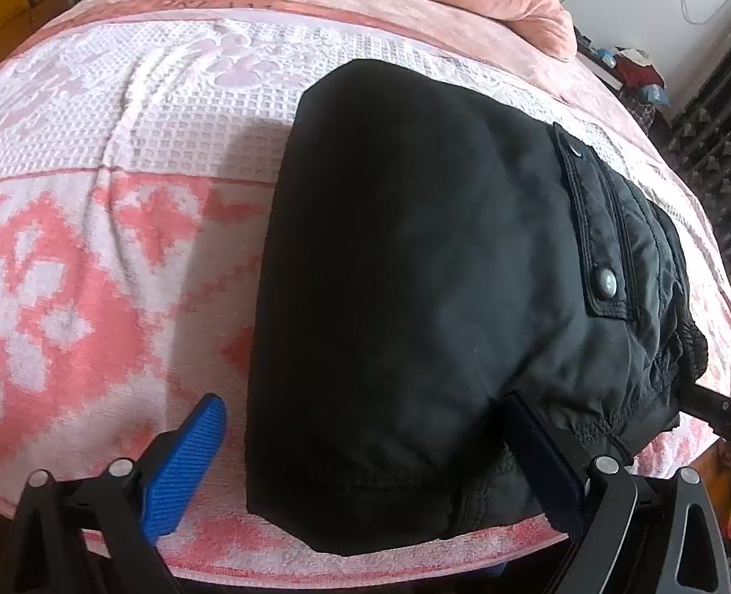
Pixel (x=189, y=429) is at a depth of 0.087 m.
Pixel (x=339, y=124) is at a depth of 0.143 m.
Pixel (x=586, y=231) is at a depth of 0.141 m.
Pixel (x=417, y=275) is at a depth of 0.109 m.
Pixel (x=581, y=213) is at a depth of 0.143 m.
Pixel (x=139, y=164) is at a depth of 0.187 m.
